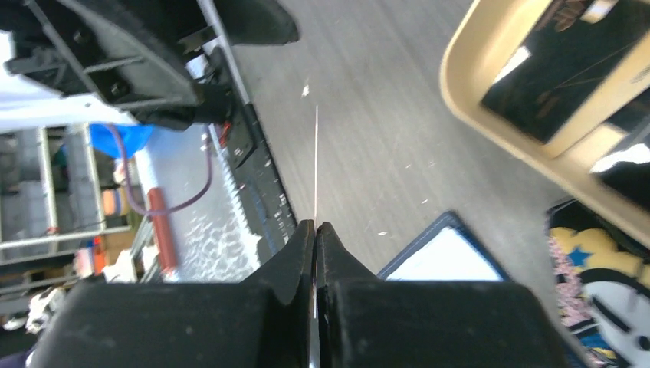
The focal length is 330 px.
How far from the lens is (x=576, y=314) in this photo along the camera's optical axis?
200 millimetres

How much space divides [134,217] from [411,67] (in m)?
3.527

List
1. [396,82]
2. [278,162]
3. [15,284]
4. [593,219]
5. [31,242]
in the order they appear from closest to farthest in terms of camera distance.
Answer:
[593,219] → [396,82] → [278,162] → [31,242] → [15,284]

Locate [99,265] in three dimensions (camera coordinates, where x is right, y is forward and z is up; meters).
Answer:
(-2.221, 3.290, -0.776)

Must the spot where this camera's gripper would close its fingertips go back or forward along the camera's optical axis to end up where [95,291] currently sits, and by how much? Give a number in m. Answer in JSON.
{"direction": "back", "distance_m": 0.116}

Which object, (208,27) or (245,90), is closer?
(208,27)

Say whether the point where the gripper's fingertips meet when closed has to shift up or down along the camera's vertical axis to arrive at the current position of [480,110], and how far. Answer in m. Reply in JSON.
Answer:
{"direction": "up", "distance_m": 0.074}

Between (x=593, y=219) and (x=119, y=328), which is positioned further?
(x=593, y=219)

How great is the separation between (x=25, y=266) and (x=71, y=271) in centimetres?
38.3

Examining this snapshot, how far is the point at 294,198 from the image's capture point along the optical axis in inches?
16.76

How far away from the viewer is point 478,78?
0.237 metres

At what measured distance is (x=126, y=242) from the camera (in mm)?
3374

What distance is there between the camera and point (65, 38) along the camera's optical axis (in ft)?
0.557

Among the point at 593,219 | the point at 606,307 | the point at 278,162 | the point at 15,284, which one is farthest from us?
the point at 15,284

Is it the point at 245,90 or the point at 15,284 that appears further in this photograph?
the point at 15,284

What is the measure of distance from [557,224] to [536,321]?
8.03 inches

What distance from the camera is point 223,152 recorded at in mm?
551

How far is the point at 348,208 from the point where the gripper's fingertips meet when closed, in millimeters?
210

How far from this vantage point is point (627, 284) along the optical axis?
0.155m

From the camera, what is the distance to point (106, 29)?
164 mm

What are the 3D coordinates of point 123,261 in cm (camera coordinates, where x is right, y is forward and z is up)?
(-60.4, 100.7, -22.3)

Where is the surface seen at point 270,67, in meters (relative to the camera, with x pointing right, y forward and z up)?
(-0.067, 0.444, 0.161)

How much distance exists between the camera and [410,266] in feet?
0.949

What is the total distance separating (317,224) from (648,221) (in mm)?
284

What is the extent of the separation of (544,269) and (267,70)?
15.12 inches

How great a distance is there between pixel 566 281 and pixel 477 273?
55mm

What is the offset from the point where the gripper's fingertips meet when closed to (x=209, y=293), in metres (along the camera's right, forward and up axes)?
(-0.008, -0.116, 0.007)
